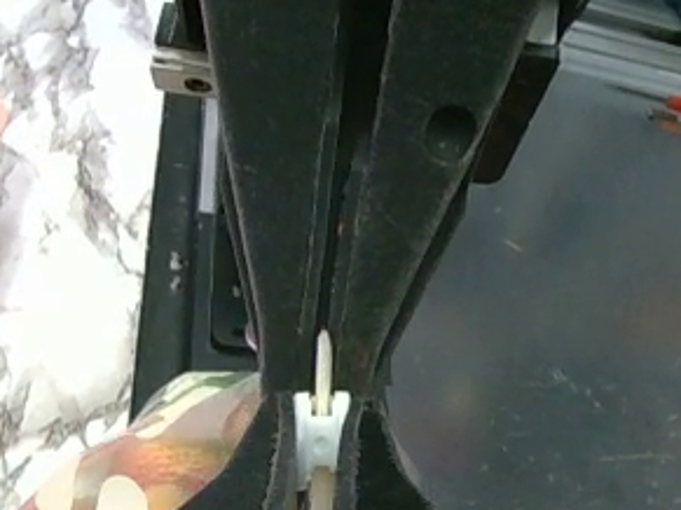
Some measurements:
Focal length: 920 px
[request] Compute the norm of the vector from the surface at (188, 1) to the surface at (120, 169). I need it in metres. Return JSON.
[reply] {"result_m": 0.461}
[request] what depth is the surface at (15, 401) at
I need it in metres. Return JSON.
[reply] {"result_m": 0.493}
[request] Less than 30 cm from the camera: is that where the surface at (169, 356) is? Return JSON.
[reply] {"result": false}
